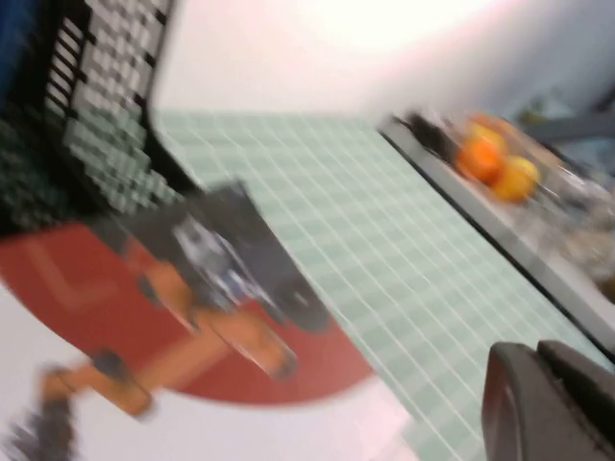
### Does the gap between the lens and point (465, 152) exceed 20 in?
Yep.

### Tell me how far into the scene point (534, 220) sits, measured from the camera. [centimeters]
131.7 cm.

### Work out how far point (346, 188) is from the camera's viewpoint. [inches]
35.6 in.

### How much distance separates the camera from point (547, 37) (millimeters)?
1551 mm.

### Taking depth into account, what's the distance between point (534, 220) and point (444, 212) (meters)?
0.351 m.

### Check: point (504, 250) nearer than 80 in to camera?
Yep.

